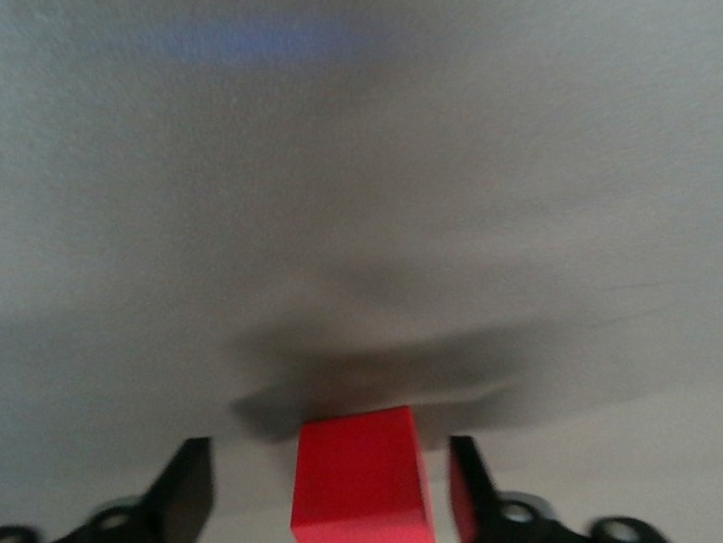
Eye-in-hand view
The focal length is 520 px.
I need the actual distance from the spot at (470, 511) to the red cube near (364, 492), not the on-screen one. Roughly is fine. roughly 34 mm
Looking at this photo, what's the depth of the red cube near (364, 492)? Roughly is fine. roughly 143 mm
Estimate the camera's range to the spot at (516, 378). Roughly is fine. roughly 152 mm
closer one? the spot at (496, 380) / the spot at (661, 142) the spot at (661, 142)
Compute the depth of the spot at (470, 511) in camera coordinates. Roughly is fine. roughly 119 mm
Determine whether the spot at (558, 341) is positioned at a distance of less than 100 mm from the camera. no
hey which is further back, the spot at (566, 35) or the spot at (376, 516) the spot at (376, 516)
